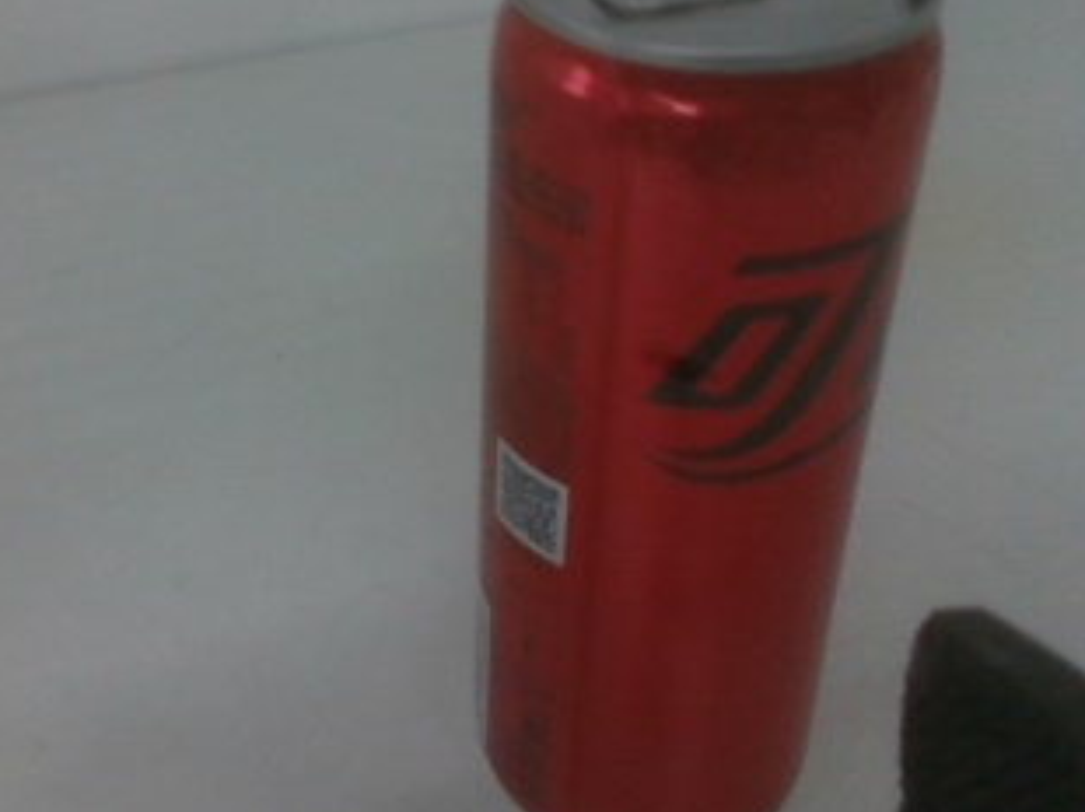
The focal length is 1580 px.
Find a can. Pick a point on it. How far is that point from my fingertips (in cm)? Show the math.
Where the fingertips would meet: at (427, 728), depth ~ 11.9 cm
Can: at (705, 376), depth ~ 19.7 cm
Ahead = object depth - fingertip depth = 19.7 - 11.9 = 7.8 cm
Right of the fingertips ~ 3.7 cm
Down from the fingertips ~ -2.5 cm
Distance = sqrt(ahead**2 + right**2 + down**2) = sqrt(7.8**2 + 3.7**2 + (-2.5)**2) = 9.0 cm
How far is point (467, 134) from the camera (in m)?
0.483
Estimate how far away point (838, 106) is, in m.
0.178
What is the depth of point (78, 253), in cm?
43.8
